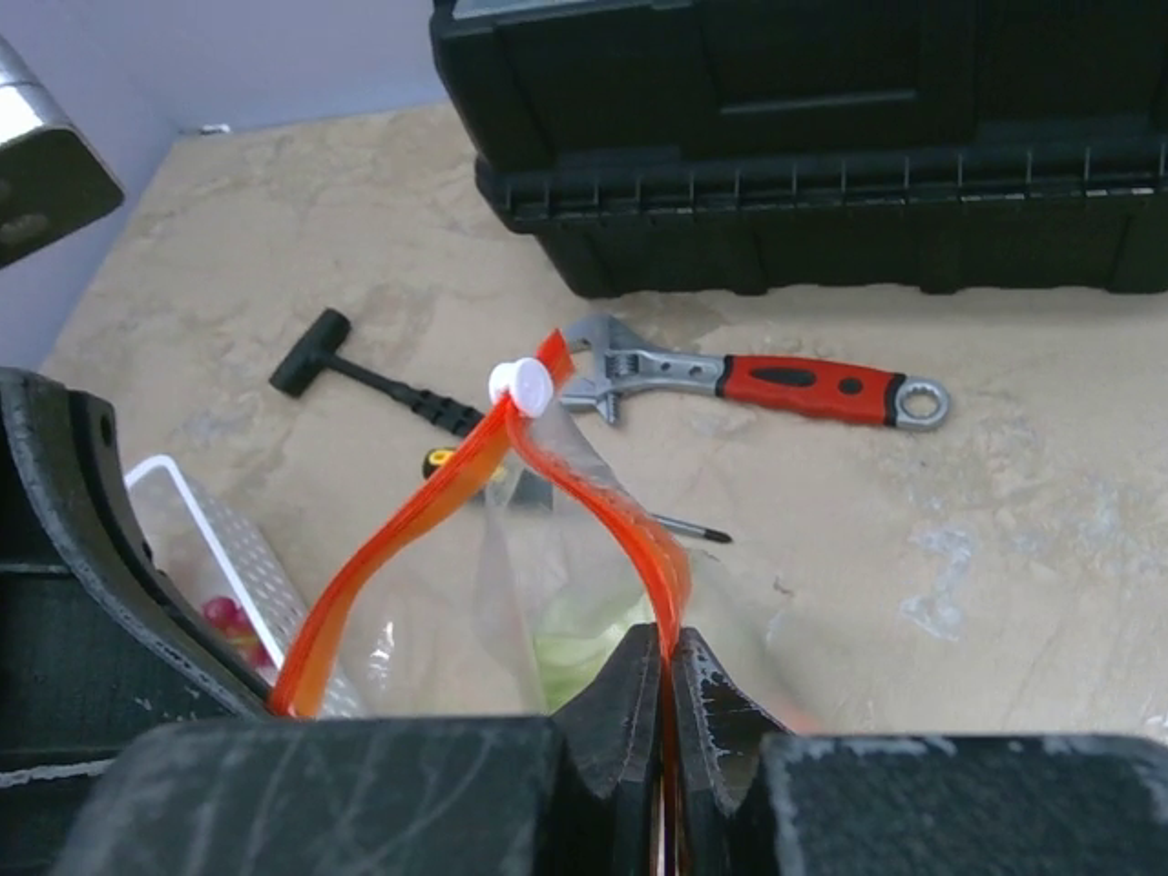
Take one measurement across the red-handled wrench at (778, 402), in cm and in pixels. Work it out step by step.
Physical size ~ 20.4 cm
Endpoints: (594, 366), (918, 430)
Size in the image = sqrt((918 - 594)**2 + (430 - 366)**2) = 330 px
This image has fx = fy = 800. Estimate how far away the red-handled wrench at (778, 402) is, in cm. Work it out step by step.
Depth = focal length * physical size / size in the image = 800 * 20.4 / 330 = 49.5 cm
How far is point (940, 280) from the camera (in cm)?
46.9
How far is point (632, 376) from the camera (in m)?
0.503
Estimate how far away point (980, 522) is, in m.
0.414
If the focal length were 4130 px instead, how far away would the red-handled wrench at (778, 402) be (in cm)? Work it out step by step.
Depth = focal length * physical size / size in the image = 4130 * 20.4 / 330 = 255.3 cm
